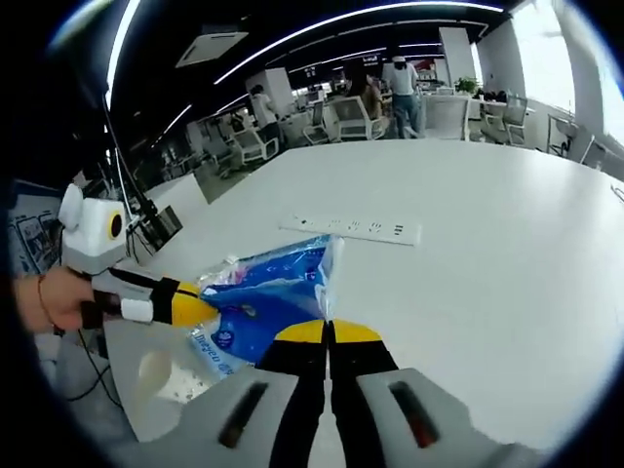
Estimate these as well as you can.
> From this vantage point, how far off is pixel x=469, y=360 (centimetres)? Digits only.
14.2
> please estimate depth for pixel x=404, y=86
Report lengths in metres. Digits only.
1.808
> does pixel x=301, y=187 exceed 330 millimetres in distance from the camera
Yep.
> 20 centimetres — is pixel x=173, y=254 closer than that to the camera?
Nope.
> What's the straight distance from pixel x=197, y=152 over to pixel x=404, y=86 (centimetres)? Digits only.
495.3
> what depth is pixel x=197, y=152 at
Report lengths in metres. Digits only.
4.401
